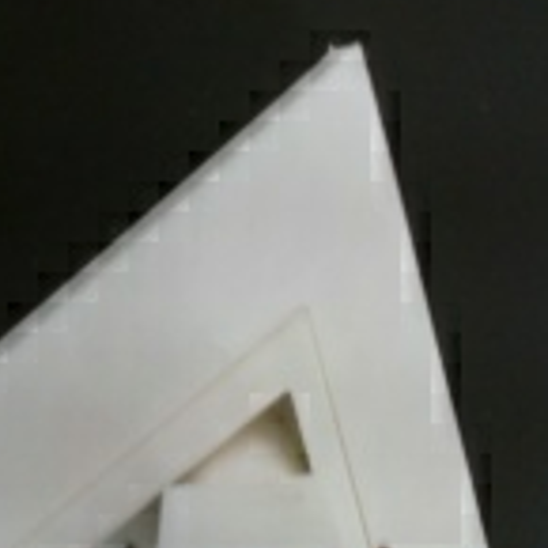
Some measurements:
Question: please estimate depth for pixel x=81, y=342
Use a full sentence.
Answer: The depth of pixel x=81, y=342 is 0.112 metres.

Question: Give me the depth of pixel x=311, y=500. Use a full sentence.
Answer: In this image, the depth of pixel x=311, y=500 is roughly 0.115 metres.

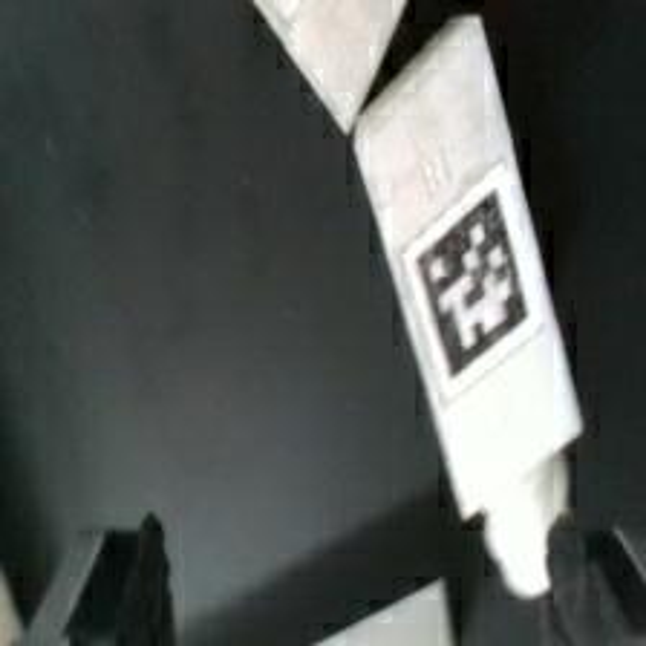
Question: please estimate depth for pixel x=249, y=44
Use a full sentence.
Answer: The depth of pixel x=249, y=44 is 0.131 metres.

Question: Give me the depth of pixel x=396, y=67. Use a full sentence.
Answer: In this image, the depth of pixel x=396, y=67 is roughly 0.129 metres.

